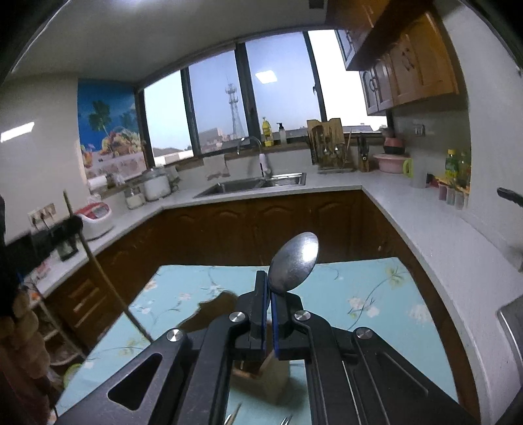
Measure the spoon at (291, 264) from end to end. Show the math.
True size ≈ 3.7 cm
Edge pixels: (270, 289), (316, 236)
Apparent size = √((316 - 270)² + (289 - 236)²) = 70 px
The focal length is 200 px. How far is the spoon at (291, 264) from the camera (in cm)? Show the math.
Distance from the camera = focal length · true size / apparent size = 200 · 3.7 / 70 = 10.6 cm
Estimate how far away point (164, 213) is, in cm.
144.6
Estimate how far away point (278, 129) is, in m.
1.589
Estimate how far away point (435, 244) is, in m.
0.416
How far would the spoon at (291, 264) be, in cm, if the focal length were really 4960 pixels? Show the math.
Distance from the camera = focal length · true size / apparent size = 4960 · 3.7 / 70 = 262.2 cm
